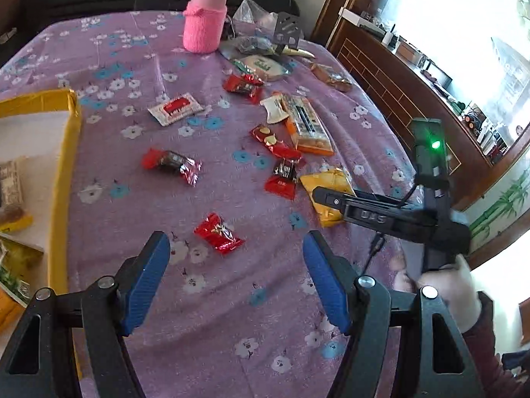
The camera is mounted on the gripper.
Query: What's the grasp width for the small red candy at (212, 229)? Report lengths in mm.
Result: 21 mm
